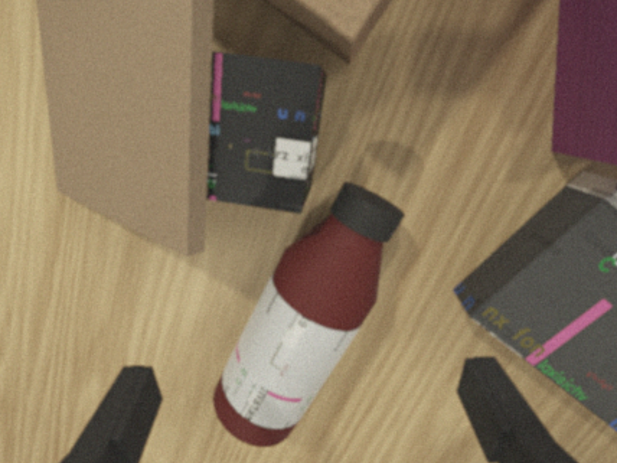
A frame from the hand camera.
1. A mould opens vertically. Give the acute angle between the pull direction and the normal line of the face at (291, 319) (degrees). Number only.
22
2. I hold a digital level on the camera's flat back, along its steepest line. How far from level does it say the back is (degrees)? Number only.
19
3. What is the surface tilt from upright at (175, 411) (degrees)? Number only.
90
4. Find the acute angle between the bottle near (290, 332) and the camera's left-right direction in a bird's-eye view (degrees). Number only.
64
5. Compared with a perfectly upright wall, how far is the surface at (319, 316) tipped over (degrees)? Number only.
89
